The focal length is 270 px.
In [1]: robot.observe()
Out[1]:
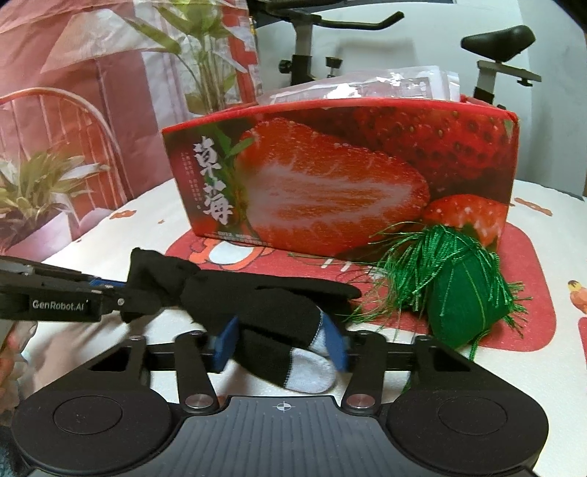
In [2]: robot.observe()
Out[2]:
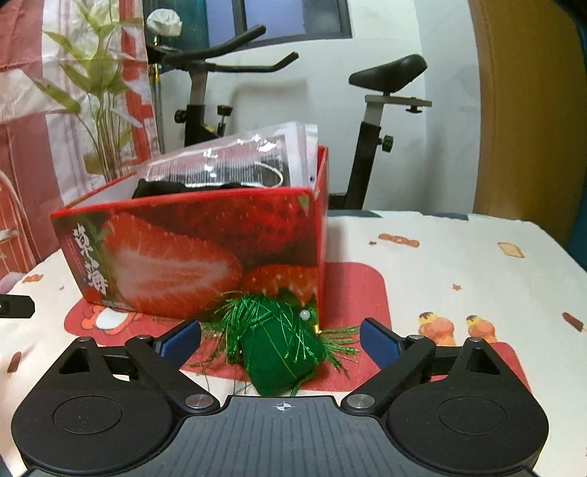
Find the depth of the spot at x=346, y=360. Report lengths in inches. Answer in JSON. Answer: {"estimate_in": 8.1}
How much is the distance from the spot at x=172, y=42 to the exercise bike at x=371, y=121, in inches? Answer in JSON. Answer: {"estimate_in": 43.7}
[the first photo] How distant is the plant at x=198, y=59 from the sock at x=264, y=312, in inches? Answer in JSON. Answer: {"estimate_in": 26.4}
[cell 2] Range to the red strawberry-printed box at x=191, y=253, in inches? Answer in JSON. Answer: {"estimate_in": 8.5}
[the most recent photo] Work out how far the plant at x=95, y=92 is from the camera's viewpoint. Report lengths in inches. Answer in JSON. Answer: {"estimate_in": 19.3}
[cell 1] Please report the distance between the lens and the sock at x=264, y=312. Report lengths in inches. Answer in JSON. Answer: {"estimate_in": 5.8}
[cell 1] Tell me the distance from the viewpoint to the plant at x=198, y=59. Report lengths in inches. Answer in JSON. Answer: {"estimate_in": 20.7}
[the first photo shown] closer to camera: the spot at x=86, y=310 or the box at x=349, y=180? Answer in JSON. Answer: {"estimate": "spot at x=86, y=310"}
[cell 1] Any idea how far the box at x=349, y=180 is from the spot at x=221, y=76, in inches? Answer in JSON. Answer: {"estimate_in": 24.6}
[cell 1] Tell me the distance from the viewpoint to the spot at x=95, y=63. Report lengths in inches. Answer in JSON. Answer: {"estimate_in": 12.9}
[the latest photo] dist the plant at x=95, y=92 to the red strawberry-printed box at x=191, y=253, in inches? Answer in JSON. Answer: {"estimate_in": 25.5}
